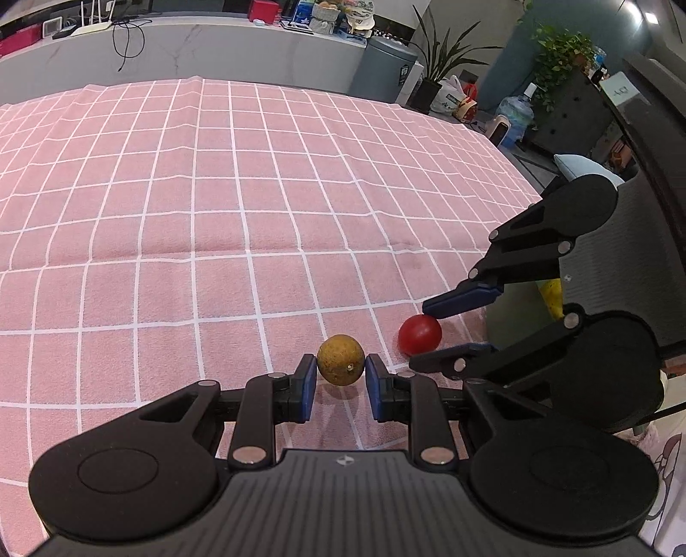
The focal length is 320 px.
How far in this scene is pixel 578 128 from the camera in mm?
2117

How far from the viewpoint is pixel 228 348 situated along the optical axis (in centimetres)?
17.7

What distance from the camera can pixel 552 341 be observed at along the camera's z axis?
11.3 cm

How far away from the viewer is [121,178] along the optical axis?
21.8 centimetres

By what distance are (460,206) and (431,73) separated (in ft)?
5.961

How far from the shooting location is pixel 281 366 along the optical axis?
7.19 inches

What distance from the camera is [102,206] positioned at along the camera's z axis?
19.6cm

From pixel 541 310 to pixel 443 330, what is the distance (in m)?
0.082

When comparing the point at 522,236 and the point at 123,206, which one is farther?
the point at 123,206

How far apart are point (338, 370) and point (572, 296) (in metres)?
0.115

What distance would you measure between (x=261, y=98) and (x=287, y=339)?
0.350 metres

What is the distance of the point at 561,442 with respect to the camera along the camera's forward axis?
53 mm

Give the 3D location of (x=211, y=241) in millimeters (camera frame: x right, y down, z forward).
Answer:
(-96, -33, 215)

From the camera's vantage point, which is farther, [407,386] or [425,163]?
[425,163]

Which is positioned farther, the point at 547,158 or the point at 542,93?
the point at 547,158

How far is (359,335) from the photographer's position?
21.3 cm

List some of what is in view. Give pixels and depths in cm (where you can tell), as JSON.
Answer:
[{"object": "yellow fruit", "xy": [553, 296]}, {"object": "pink checked cloth", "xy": [215, 193], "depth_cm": 24.3}, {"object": "grey counter", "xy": [215, 47], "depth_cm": 107.5}]

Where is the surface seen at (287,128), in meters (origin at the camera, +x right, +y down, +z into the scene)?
(-0.067, -0.186, 0.341)
